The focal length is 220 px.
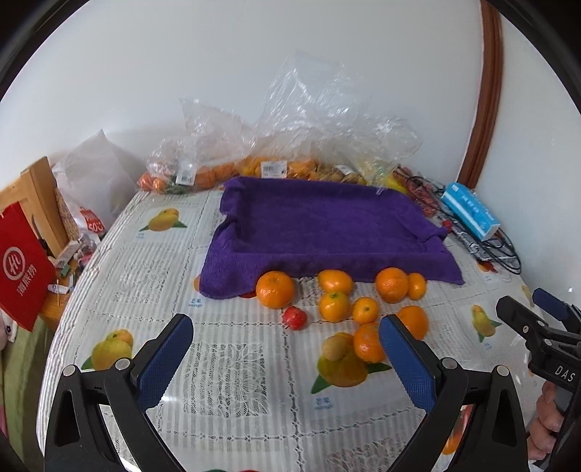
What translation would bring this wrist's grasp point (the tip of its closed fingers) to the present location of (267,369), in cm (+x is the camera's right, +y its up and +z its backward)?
(-1.8, -7.4, -5.7)

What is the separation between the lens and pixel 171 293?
239mm

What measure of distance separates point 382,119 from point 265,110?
0.202 metres

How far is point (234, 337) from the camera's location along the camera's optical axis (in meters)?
0.211

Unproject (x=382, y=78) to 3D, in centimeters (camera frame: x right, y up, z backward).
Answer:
(24.6, 44.5, -40.3)

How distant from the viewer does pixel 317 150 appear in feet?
1.404

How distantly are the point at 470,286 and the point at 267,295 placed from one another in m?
0.339

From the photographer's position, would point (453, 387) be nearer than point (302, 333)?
Yes

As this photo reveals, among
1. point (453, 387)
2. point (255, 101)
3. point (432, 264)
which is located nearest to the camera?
point (453, 387)

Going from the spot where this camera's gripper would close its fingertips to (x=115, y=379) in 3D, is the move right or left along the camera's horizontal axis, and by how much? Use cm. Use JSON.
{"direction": "left", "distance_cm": 6.0}

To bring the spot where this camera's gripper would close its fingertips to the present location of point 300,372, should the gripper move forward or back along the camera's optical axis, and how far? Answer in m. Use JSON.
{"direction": "forward", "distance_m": 0.057}

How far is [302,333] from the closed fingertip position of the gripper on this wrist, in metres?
0.105

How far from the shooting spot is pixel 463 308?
251 mm

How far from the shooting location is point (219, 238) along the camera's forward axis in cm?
27.1

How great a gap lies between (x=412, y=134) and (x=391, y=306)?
11.24 inches

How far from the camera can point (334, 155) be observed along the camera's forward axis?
1.453 ft

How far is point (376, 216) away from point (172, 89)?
0.560 m

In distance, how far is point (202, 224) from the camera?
33.9cm

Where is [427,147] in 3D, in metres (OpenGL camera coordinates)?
(0.432, 0.321, -0.534)

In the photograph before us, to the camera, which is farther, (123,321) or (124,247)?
(124,247)

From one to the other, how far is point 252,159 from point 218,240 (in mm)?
254

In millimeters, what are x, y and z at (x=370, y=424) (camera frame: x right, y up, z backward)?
(76, -156, -148)

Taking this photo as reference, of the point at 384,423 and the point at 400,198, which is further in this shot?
the point at 400,198

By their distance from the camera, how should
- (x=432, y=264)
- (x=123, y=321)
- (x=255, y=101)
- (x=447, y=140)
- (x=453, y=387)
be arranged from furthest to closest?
1. (x=447, y=140)
2. (x=255, y=101)
3. (x=432, y=264)
4. (x=123, y=321)
5. (x=453, y=387)

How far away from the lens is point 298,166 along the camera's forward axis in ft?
1.467

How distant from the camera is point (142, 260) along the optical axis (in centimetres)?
27.2

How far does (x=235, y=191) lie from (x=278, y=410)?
31.0 centimetres
